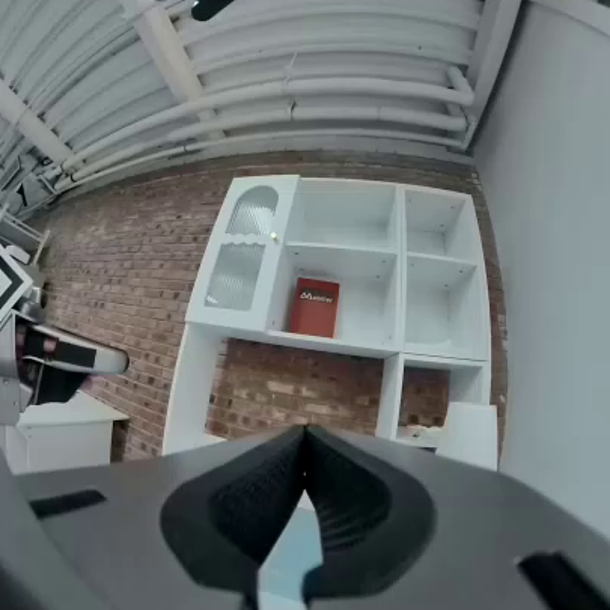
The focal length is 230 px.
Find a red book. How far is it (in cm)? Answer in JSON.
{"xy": [318, 297], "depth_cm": 88.6}
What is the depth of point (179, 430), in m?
0.71
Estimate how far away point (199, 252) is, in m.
1.24
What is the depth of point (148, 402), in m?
1.01
